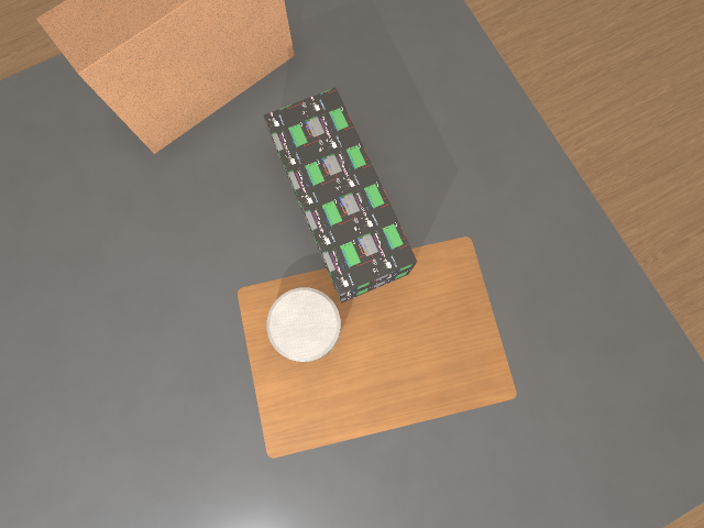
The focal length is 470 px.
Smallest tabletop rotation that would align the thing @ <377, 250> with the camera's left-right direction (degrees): 67°
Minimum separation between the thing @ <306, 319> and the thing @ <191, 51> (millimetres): 258 mm
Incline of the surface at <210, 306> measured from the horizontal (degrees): 0°
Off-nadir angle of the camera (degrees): 12°
